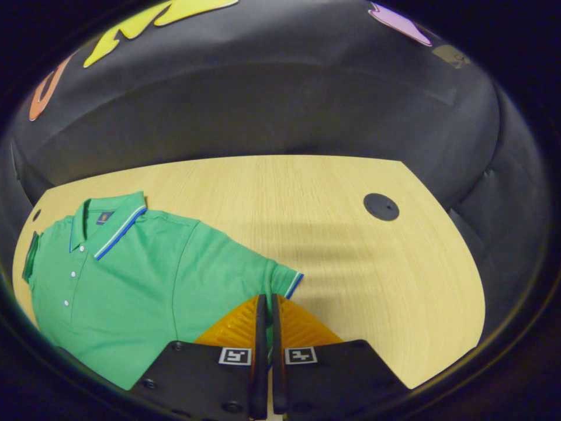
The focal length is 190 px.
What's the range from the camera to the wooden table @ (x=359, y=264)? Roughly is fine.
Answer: Roughly 16 cm from the viewpoint.
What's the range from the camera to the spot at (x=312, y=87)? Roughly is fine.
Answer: Roughly 23 cm from the viewpoint.
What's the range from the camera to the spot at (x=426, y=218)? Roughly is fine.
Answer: Roughly 21 cm from the viewpoint.
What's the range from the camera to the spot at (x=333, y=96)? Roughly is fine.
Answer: Roughly 25 cm from the viewpoint.
